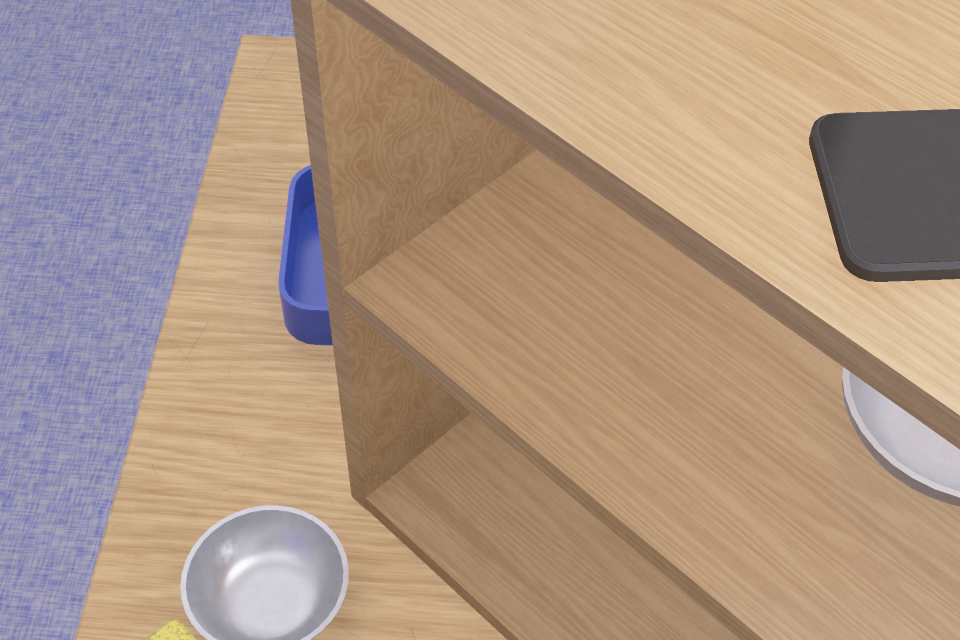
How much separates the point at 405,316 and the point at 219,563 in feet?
0.76

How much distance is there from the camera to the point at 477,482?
0.87m

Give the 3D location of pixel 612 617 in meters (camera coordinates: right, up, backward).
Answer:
(0.075, -0.169, -0.819)

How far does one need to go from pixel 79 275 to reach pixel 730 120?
4.765 feet

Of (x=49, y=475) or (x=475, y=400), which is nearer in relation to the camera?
(x=475, y=400)

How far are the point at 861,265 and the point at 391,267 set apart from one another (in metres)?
0.31

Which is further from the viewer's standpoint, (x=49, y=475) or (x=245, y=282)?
(x=49, y=475)

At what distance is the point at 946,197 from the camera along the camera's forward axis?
18.44 inches

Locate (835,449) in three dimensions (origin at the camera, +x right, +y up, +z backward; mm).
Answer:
(162, -59, -654)

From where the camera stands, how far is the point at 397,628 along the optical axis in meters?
0.83

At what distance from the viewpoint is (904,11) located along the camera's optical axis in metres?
0.54

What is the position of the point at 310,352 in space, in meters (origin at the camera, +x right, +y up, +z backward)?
(-0.112, -0.021, -0.952)

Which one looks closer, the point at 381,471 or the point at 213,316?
the point at 381,471

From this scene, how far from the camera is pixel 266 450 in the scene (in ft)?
2.96

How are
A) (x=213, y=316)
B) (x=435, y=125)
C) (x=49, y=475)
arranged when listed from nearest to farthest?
(x=435, y=125)
(x=213, y=316)
(x=49, y=475)

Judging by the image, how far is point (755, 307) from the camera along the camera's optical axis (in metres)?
0.70

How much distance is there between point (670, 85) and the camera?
513 millimetres

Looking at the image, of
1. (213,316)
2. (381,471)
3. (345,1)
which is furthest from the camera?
(213,316)

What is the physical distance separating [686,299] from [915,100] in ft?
0.71

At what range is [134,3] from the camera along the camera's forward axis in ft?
7.07

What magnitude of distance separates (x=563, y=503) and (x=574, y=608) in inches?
2.74

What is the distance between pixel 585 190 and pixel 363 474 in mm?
222

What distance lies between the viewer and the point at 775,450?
654 millimetres
